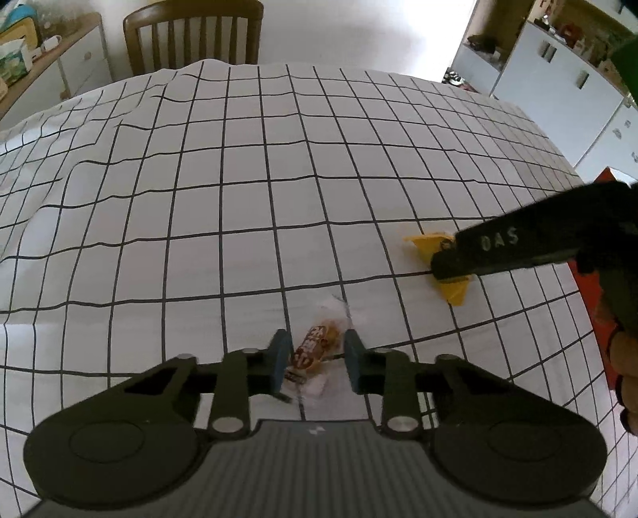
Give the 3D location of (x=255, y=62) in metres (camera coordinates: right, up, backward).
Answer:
(-0.178, 0.598, -0.719)

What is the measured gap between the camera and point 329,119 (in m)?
0.279

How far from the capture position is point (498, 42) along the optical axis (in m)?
1.750

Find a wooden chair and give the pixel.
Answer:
(193, 9)

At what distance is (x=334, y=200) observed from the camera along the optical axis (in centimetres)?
22.5

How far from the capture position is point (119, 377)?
5.44 inches

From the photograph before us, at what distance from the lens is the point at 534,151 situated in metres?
0.349

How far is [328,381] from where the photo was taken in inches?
6.29

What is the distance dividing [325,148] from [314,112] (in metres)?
0.063

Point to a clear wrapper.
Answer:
(316, 346)

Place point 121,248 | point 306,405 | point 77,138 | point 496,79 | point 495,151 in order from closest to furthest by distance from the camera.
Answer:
point 306,405 < point 121,248 < point 77,138 < point 495,151 < point 496,79

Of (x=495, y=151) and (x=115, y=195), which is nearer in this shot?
(x=115, y=195)

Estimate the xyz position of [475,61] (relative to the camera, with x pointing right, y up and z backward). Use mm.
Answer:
(1421, 1820, -1898)

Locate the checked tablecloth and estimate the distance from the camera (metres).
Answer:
(239, 199), 0.213 metres

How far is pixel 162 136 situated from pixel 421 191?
245 millimetres

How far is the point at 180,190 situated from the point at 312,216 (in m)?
0.105

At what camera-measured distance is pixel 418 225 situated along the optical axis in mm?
226

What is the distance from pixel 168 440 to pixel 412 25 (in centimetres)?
121.0

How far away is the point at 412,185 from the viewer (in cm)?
24.8

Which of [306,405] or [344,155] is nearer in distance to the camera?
[306,405]
